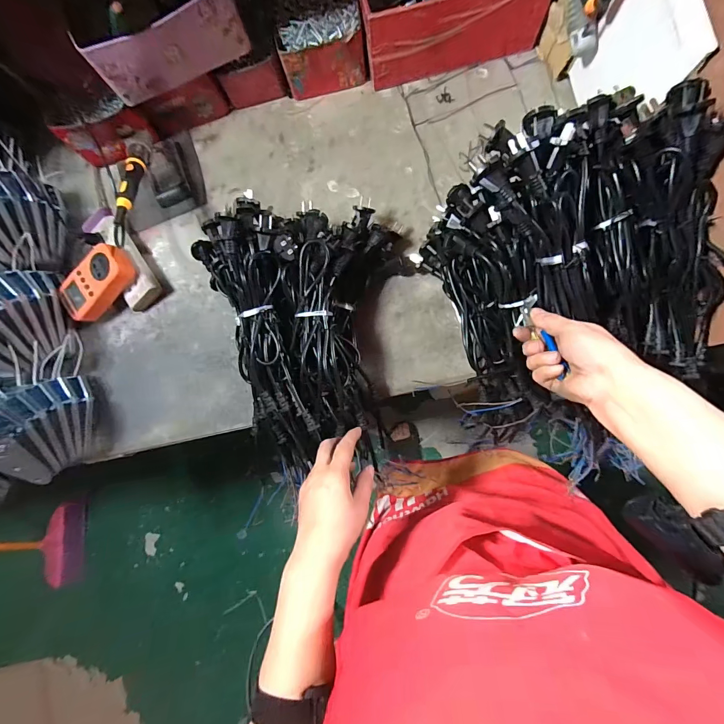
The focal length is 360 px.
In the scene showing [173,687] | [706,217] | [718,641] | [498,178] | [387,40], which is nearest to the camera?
[718,641]

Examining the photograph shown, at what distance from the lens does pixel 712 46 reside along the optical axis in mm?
343

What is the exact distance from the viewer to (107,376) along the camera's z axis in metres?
0.610

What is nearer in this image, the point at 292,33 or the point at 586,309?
the point at 586,309

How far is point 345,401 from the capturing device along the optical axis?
487 millimetres

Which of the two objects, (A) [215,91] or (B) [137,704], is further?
(B) [137,704]

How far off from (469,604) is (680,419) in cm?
21.4

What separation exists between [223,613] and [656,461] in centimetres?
151.3

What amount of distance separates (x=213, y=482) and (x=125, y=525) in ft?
1.223

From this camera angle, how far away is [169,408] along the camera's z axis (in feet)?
1.937

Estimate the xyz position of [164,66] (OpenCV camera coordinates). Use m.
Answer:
(-0.275, -0.411, 0.502)

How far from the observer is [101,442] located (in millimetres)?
597

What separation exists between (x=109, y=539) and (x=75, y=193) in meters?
1.286

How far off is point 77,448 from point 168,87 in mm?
562

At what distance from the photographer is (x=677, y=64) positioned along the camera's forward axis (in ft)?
1.255

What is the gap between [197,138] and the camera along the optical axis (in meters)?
0.624

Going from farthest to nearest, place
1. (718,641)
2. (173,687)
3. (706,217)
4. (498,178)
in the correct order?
(173,687), (706,217), (498,178), (718,641)

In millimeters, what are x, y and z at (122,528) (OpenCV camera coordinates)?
(-912, 636, 1374)

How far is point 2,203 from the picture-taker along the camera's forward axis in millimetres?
530

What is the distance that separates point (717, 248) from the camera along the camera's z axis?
398mm

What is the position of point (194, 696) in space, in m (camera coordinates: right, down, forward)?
(-0.585, 1.170, 1.259)

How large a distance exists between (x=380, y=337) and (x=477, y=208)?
224 mm

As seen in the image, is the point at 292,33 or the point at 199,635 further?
the point at 199,635
